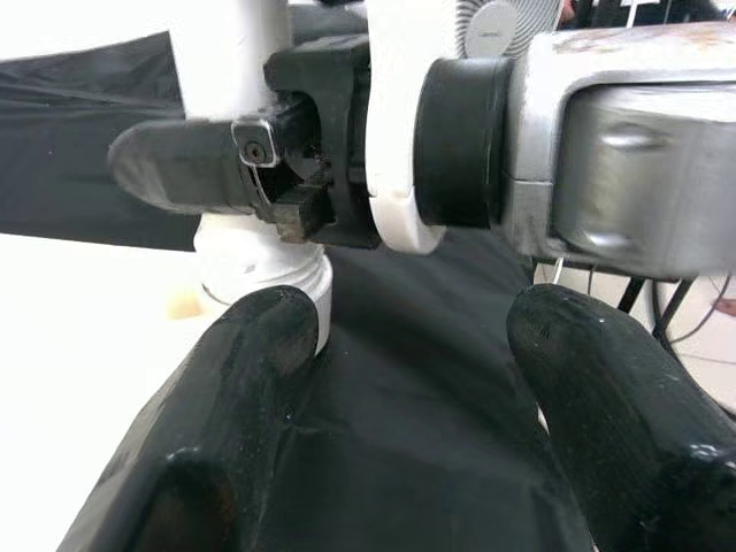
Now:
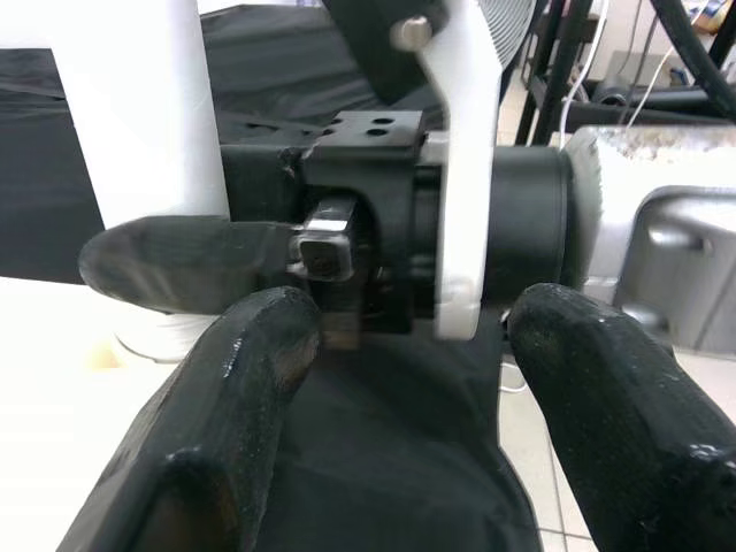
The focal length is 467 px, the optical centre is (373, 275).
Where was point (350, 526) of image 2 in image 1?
[402, 494]
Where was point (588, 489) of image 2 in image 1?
on the gripper
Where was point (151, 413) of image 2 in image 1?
on the gripper
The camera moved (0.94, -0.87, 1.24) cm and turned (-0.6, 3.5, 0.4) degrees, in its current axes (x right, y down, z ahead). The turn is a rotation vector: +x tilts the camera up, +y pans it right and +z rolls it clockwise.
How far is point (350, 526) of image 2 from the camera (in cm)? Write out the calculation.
Match in image 1: (402, 494)
Lens distortion: small
Without the rotation = (402, 494) rotated by (0.6, -3.5, -0.4) degrees = (375, 488)
Disparity in y = 488 − 526 = -38 px
Pixels from centre = 488 − 275 = 213 px
Depth = (focal length × move down − pixels from centre × move ahead) / disparity = (467 × (-0.87) − 213 × 1.24) / (-38) = (-406.29 − 264.12) / (-38) = -670.41 / (-38) = 17.6 cm
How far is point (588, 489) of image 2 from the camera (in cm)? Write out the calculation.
Match in image 1: it moves with the camera, so can't triangulate
Estimated depth ≈ 7.0 cm
